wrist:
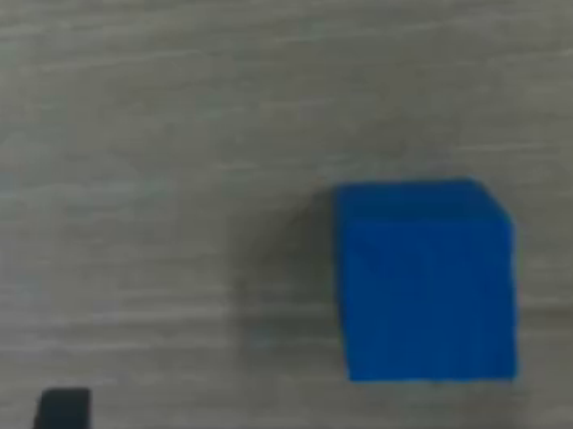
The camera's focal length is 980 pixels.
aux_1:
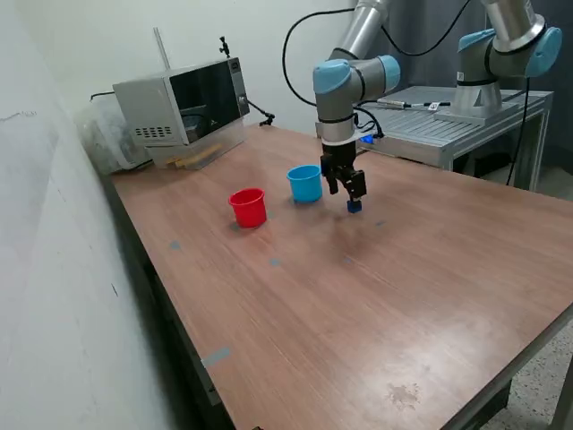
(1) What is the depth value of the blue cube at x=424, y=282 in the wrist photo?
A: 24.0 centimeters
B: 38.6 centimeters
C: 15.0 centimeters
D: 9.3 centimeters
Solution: C: 15.0 centimeters
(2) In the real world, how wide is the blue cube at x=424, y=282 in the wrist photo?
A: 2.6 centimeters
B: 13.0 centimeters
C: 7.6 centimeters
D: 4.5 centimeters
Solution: A: 2.6 centimeters
